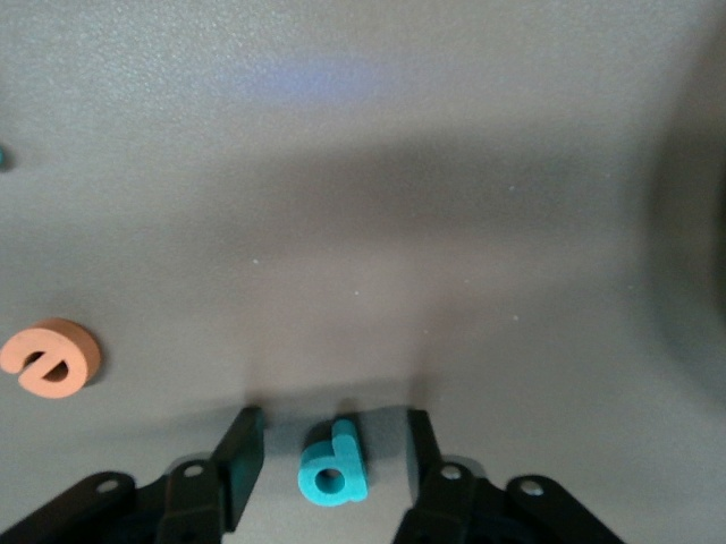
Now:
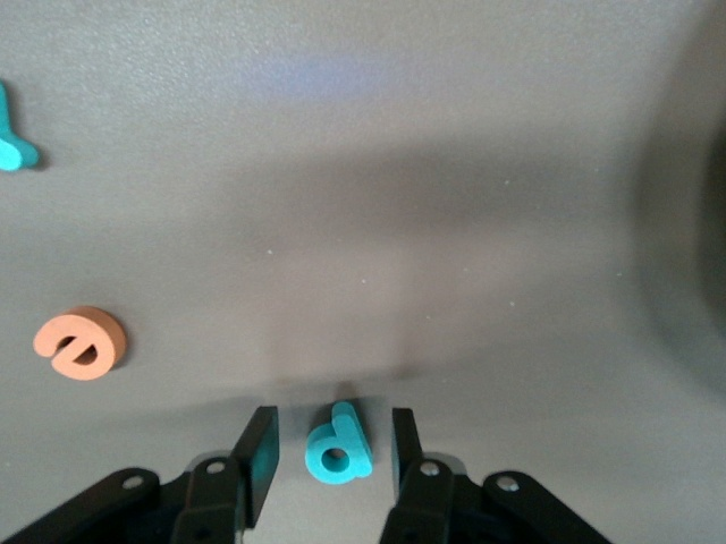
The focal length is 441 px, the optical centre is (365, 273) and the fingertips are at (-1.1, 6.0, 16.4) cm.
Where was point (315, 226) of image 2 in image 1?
[305, 233]
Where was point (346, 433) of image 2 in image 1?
[338, 455]
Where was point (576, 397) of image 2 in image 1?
[583, 415]
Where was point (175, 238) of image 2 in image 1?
[152, 246]
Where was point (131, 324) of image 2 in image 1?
[105, 338]
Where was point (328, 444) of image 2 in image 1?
[322, 464]
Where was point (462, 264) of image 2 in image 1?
[462, 276]
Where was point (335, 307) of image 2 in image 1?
[325, 321]
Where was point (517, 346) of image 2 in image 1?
[521, 362]
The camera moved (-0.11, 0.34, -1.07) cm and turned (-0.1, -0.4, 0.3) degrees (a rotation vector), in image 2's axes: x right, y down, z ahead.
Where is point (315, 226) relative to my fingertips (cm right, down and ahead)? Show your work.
Same point in image 1: (305, 233)
Lens distortion: small
With the camera's turn undone = (305, 233) rotated by (0.1, 0.4, -0.3) degrees = (308, 233)
Shift in x = 308 - 315 = -7 px, too small to triangulate
Estimated depth ≈ 14.6 cm
Right of the camera = (x - centre x) · depth / focal length = (315 - 365) · 14.6 / 441 = -1.7 cm
Down from the camera = (y - centre y) · depth / focal length = (226 - 273) · 14.6 / 441 = -1.6 cm
Offset = (right, down, depth) - fingertips = (-1.7, -1.6, 14.6) - (-1.1, 6.0, 16.4) = (-0.6, -7.6, -1.8) cm
Between the fingers? no
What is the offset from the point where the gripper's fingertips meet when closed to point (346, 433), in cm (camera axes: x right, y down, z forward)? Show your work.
Same point in image 1: (338, 455)
Lens distortion: small
With the camera's turn undone = (338, 455) rotated by (0.1, 0.4, -0.3) degrees = (342, 454)
Shift in y = 454 - 433 = 21 px
Pixels from centre = 454 - 273 = 181 px
Depth = (focal length · move down - pixels from centre · move ahead) / shift = (441 · 0.34 - 181 · (-1.07)) / 21 = (149.94 - (-193.67)) / 21 = 343.61 / 21 = 16.4 cm
Right of the camera = (x - centre x) · depth / focal length = (346 - 365) · 16.4 / 441 = -0.7 cm
Down from the camera = (y - centre y) · depth / focal length = (433 - 273) · 16.4 / 441 = 6.0 cm
Offset = (right, down, depth) - fingertips = (-0.7, 6.0, 16.4) - (-1.1, 6.0, 16.4) = (0.4, 0.0, 0.0) cm
Between the fingers? yes
